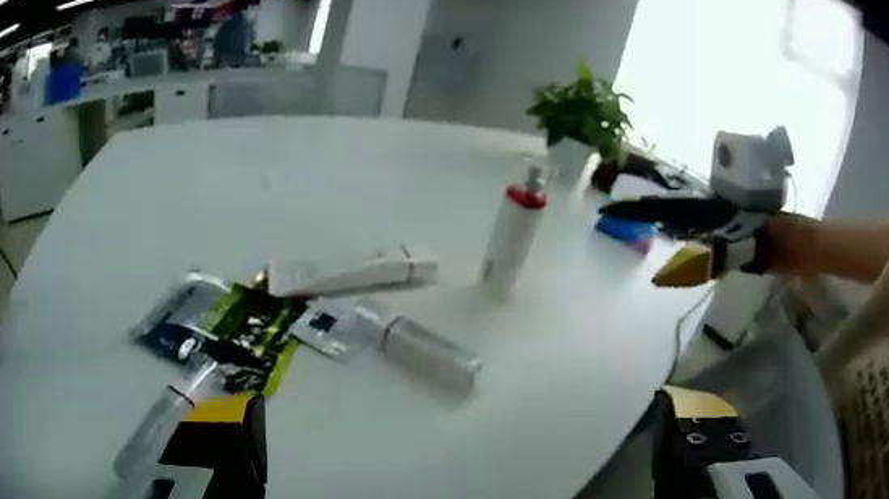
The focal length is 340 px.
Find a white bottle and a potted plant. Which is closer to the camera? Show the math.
White bottle: pixel (523, 203), depth ≈ 34.0 cm
Potted plant: pixel (582, 117), depth ≈ 90.7 cm
Comparison: 34.0 < 90.7
Answer: white bottle
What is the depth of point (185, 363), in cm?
20.9
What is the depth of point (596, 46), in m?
2.032
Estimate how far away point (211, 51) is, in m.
2.697
